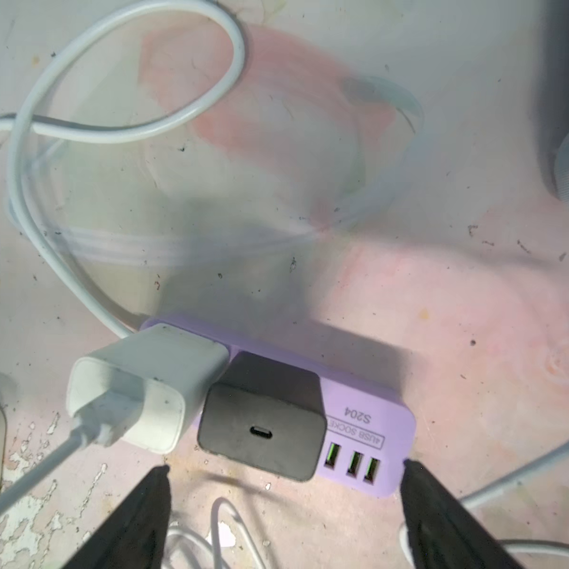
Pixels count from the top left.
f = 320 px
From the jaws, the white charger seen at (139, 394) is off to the left as seen in the photo.
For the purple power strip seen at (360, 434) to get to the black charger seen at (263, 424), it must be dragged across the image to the left.
